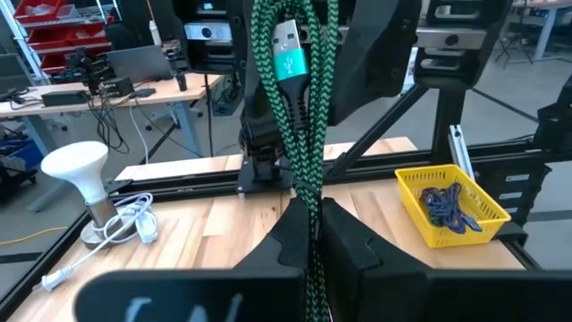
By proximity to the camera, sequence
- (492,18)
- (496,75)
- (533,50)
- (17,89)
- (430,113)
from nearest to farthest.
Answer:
(492,18)
(17,89)
(430,113)
(496,75)
(533,50)

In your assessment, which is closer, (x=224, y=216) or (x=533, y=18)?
(x=224, y=216)

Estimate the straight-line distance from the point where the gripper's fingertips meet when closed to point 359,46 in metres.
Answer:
0.074

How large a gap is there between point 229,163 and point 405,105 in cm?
42.5

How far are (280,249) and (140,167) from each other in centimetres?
79.2

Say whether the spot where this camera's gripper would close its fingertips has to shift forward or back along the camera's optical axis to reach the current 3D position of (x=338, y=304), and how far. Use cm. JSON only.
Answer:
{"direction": "back", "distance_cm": 3.4}

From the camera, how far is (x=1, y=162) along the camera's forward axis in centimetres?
234.1

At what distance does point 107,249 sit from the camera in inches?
20.00

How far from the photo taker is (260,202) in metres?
0.579

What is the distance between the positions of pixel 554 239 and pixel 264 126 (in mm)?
1646

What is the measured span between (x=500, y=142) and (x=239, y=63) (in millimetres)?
685

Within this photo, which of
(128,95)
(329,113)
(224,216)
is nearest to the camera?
(329,113)

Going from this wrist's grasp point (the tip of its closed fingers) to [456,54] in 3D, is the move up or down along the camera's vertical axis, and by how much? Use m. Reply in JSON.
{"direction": "up", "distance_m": 0.081}

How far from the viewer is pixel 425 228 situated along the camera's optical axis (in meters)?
0.429

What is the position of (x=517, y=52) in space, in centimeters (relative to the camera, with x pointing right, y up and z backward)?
(329.8, 159.8, -411.4)

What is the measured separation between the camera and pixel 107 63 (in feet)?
6.533

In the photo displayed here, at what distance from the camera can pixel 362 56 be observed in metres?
0.121

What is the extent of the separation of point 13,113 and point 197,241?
2000mm

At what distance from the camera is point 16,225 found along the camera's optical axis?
80.60 inches

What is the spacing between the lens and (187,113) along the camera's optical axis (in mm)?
2019

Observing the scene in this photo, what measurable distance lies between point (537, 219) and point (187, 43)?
191.8 centimetres

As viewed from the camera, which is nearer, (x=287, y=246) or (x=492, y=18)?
(x=287, y=246)

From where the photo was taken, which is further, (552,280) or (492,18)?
(492,18)

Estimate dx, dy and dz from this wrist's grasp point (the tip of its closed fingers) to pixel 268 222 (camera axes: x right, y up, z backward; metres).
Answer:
(-0.046, -0.087, -0.416)

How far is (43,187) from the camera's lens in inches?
98.09

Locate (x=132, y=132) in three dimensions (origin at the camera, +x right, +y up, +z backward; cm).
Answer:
(-159.4, 31.5, -294.5)

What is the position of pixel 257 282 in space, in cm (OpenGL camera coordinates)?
(-0.4, -1.4, -3.5)
